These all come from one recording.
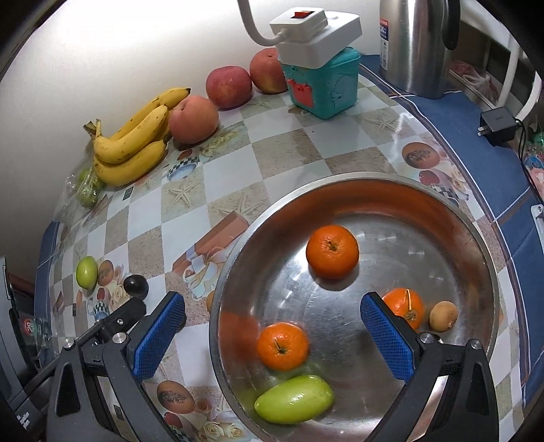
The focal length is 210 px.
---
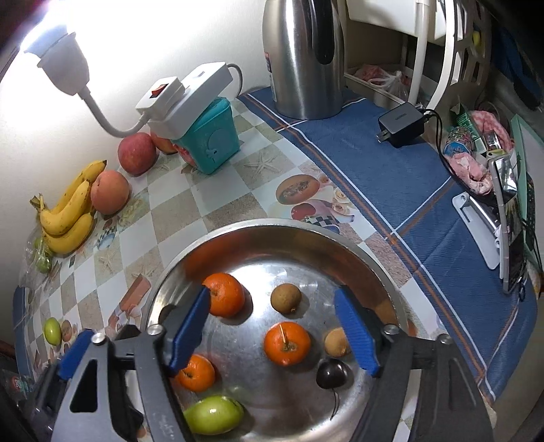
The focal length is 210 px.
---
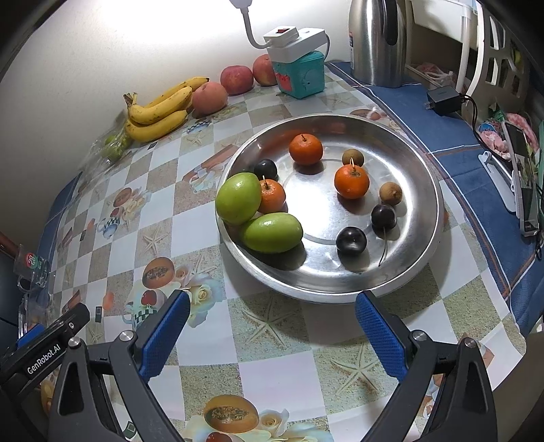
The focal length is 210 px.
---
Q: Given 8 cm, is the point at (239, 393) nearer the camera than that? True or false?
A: False.
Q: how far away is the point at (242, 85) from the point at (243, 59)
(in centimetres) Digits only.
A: 10.6
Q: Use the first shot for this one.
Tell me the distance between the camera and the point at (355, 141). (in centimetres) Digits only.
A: 20.5
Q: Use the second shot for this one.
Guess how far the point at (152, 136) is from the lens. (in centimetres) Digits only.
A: 28.5
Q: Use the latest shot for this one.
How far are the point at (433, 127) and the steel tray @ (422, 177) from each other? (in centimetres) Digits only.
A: 17.3
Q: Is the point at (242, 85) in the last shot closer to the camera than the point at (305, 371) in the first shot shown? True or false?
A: False.
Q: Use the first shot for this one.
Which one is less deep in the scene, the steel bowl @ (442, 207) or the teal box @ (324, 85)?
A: steel bowl
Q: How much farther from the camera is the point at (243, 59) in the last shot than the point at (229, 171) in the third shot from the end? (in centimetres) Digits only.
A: 14.2
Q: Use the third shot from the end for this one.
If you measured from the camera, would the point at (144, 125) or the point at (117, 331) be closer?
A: point at (117, 331)
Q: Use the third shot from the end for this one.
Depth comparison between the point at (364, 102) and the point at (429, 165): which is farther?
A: point at (364, 102)
